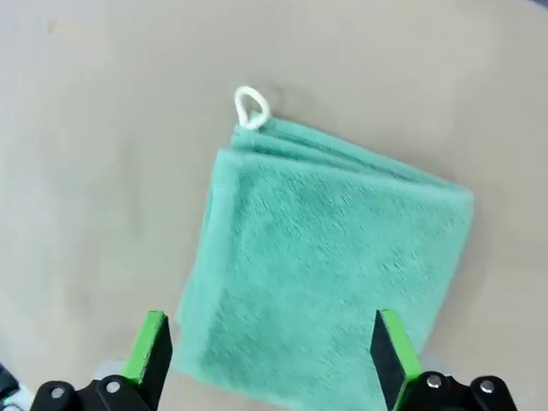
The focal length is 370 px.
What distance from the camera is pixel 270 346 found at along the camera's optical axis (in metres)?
0.249

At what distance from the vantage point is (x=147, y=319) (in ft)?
0.388

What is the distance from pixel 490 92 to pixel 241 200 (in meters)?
0.177

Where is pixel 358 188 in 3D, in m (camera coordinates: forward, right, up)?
(0.218, 0.051, 0.010)

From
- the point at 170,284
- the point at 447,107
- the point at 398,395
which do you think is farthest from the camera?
the point at 170,284

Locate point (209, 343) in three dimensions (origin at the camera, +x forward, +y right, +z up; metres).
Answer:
(0.258, -0.048, -0.103)

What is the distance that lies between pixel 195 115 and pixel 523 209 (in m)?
0.237

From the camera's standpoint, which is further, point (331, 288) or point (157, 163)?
point (157, 163)

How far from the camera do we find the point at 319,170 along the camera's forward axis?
0.730ft

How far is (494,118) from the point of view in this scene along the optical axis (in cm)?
19.8

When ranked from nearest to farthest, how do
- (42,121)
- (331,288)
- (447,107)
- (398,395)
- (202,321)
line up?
(398,395) < (447,107) < (331,288) < (202,321) < (42,121)

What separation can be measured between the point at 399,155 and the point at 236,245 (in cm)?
12.2

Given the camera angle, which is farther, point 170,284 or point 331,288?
point 170,284

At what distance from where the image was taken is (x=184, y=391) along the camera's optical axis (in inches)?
11.88

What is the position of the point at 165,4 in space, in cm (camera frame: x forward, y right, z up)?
(26.2, -8.8, 16.6)

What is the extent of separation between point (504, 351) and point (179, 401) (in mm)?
283

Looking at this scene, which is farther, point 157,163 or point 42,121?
point 42,121

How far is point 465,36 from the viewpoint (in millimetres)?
197

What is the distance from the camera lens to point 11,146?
34.7 cm

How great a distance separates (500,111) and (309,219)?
0.142 m

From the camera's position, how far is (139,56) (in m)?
0.274

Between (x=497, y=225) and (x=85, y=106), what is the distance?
0.345m

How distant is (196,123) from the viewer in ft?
0.865
